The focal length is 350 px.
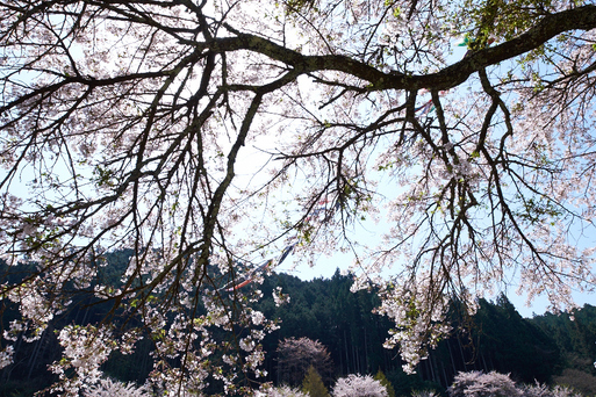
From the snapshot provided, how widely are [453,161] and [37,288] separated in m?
3.95

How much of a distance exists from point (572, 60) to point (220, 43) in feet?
12.4

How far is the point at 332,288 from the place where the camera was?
1693 inches

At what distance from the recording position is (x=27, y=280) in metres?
2.74

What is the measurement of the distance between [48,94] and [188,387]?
3073 millimetres

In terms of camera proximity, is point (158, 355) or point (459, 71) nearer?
point (459, 71)

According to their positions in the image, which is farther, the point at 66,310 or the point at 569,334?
the point at 569,334

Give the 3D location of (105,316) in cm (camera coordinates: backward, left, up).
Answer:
(-294, 152, -94)

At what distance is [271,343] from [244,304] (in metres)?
39.1

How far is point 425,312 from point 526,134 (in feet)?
12.4

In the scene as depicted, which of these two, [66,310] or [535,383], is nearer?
[66,310]

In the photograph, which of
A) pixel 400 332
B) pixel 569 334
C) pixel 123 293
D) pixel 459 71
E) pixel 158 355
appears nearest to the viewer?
pixel 123 293

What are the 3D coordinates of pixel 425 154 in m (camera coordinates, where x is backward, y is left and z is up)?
(-5.35, -2.01, 0.68)

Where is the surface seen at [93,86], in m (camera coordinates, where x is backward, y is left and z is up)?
(-2.98, 1.61, 0.89)

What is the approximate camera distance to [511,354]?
107ft

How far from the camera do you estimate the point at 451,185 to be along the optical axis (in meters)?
4.11

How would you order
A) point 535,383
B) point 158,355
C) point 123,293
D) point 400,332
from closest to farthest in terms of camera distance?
1. point 123,293
2. point 158,355
3. point 400,332
4. point 535,383

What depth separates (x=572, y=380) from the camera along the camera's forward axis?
2657cm

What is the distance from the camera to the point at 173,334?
13.8ft

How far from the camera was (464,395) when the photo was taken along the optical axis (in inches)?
1142

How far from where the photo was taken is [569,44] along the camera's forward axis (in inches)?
159

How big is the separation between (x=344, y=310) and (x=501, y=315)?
1602cm

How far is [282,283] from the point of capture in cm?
367
